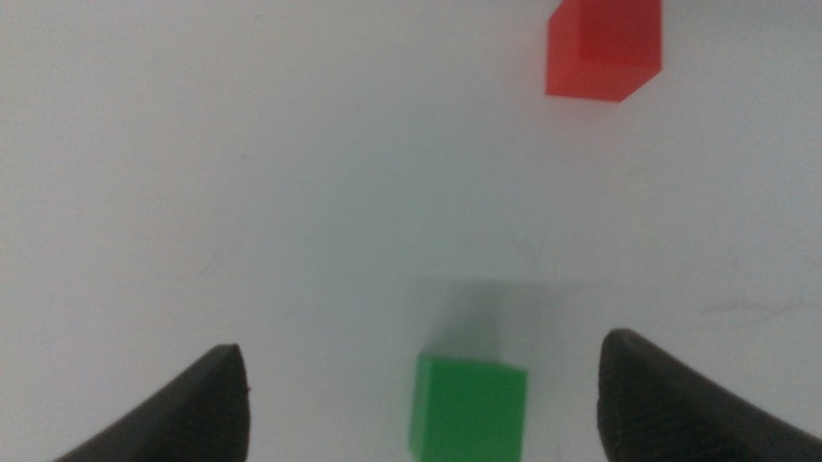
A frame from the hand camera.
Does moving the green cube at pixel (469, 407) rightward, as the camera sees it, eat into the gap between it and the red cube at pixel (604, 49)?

Yes.

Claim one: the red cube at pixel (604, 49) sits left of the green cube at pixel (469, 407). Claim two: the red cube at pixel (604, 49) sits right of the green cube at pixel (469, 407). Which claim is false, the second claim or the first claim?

The first claim.

